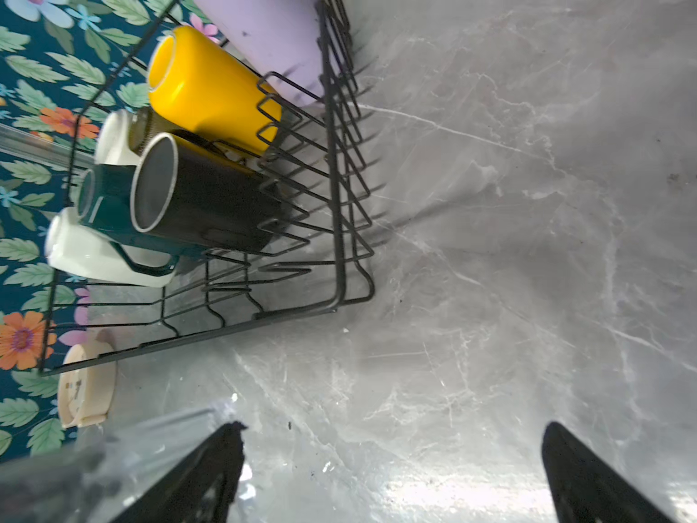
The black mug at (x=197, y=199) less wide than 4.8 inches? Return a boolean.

True

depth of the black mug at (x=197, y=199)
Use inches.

9.6

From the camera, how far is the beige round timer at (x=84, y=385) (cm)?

49.9

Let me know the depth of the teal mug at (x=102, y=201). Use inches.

11.0

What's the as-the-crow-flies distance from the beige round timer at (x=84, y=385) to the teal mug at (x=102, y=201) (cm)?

40.2

